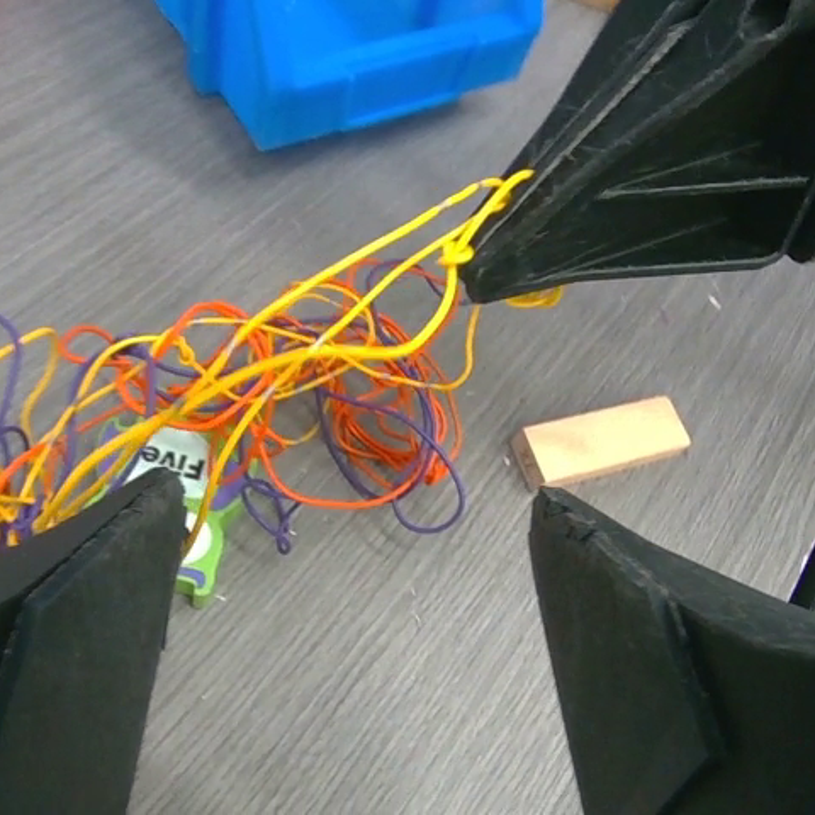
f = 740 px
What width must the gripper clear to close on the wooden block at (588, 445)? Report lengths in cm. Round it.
3 centimeters
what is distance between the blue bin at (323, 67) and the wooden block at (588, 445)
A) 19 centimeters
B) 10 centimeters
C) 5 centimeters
A)
